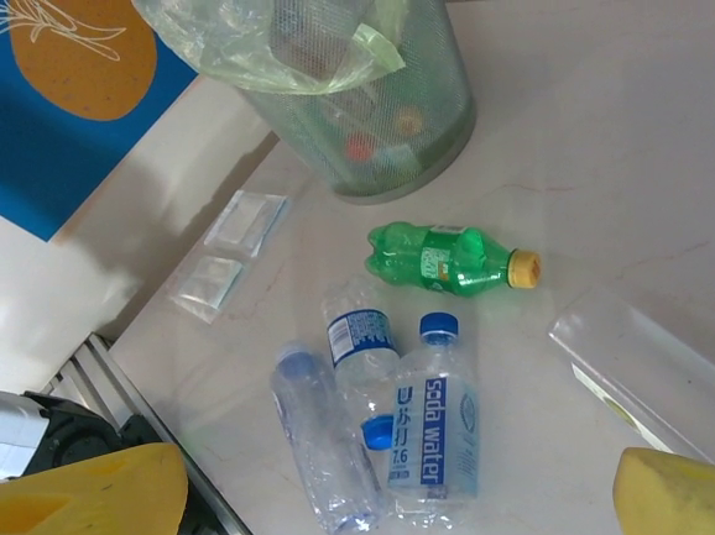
In the camera image, if the gripper moves a little to the right, is it moving toward or away from the green bottle at pixel column 458, row 260? toward
If I draw an arrow from the green bottle at pixel column 458, row 260 to the gripper, does it point left or right? left
If each object's y is its pixel distance from the top edge of the image, which is nearer zero, the green bottle at pixel column 458, row 260 or the blue cap at pixel column 377, row 429? the green bottle
